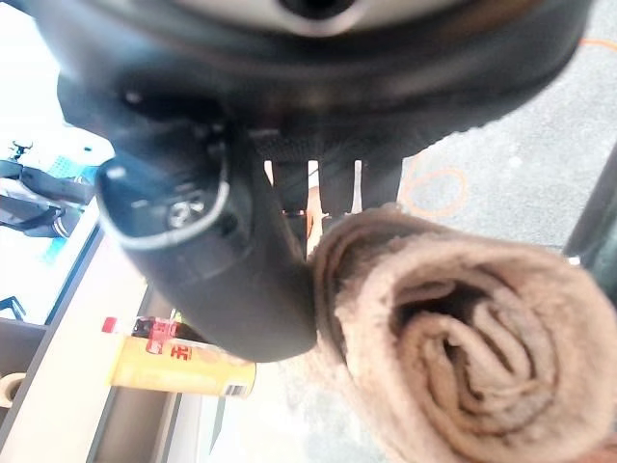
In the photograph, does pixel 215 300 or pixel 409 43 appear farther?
pixel 215 300

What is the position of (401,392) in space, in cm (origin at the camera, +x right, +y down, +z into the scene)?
(2.2, 3.7, 7.0)

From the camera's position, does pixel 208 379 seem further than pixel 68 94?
Yes

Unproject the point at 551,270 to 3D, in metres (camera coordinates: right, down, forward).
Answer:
(0.058, 0.008, 0.070)

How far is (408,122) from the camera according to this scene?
6.1 centimetres

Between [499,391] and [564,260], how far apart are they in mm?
35

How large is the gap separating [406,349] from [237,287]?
44 millimetres

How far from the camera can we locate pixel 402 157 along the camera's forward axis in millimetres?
83

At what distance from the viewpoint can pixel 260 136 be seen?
0.216 feet

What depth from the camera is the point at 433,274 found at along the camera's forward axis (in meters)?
0.074

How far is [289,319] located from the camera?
3.07 inches

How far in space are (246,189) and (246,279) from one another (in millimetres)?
20

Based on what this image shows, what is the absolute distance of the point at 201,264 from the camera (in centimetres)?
5.8

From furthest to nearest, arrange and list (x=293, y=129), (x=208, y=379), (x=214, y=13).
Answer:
(x=208, y=379)
(x=293, y=129)
(x=214, y=13)

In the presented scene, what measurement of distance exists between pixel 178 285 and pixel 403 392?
5.7cm

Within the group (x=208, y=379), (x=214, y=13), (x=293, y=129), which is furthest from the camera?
(x=208, y=379)

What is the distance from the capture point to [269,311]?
73 mm

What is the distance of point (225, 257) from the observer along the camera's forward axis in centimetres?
5.9

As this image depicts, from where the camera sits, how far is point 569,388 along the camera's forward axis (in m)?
0.068

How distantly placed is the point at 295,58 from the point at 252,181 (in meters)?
0.024

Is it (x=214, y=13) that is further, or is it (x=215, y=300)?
(x=215, y=300)

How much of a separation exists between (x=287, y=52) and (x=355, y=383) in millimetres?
75

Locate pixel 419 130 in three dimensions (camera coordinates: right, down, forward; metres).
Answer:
(0.024, -0.024, 0.064)
